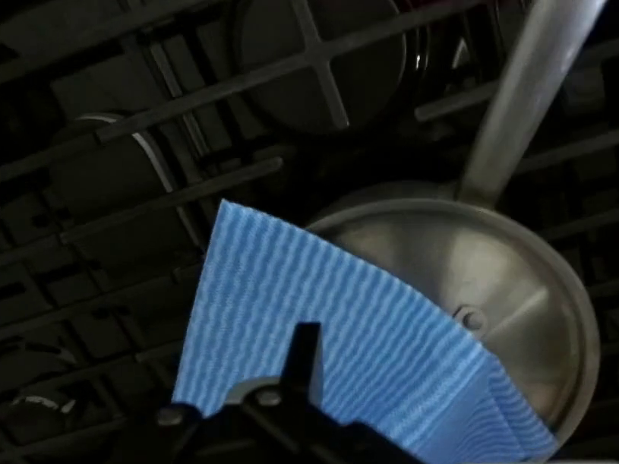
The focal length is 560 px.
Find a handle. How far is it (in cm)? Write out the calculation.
Position in the image: (545, 69)
Endpoints: (499, 83), (548, 108)
Span in the image = sqrt((548 - 499)**2 + (108 - 83)**2) = 55 px
Physical span ~ 2.4 cm
Distance = focal length * physical span / span in the image = 560 * 2.4 / 55 = 24.4 cm
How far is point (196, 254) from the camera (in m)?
0.391
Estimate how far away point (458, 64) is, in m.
0.347
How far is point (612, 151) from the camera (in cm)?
36.2
